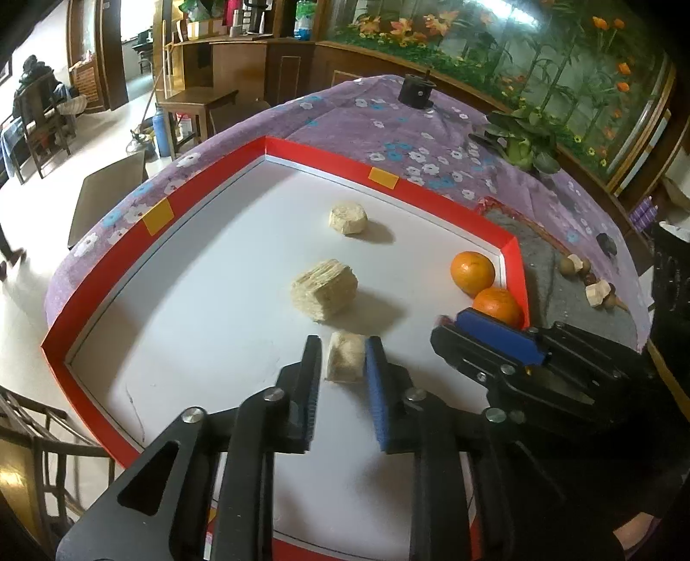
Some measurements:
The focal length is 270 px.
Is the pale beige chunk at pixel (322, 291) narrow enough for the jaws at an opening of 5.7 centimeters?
Yes.
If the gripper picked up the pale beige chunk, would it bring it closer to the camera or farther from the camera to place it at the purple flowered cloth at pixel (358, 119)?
Farther.
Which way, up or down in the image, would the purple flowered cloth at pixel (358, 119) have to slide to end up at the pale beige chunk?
Down.
